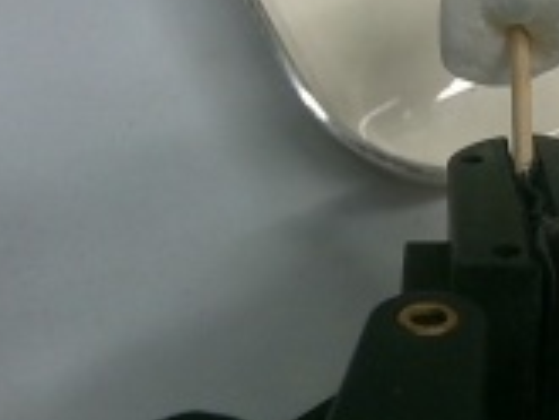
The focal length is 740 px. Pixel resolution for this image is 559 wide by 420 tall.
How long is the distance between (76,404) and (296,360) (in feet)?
0.110

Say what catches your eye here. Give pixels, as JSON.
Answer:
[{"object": "skewer", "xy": [520, 82]}]

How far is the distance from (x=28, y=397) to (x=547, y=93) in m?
0.106

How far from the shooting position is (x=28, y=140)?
0.141 m

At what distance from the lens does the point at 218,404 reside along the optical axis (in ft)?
0.403

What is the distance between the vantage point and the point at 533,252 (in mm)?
76

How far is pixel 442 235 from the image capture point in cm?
13.2

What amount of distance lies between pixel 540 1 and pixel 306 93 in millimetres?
44

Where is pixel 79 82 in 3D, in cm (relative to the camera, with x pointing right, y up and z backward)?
(-3.5, 2.3, -14.5)

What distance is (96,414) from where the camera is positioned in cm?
12.3

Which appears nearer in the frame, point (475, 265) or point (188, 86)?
point (475, 265)

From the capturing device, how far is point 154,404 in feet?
0.404

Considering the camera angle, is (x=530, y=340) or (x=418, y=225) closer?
(x=530, y=340)

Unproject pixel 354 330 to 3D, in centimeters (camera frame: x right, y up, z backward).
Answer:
(1.3, -2.0, -12.6)

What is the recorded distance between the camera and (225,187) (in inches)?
5.37

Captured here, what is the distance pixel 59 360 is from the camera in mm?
126

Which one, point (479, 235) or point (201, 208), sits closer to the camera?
point (479, 235)

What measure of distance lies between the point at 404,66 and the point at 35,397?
86 millimetres
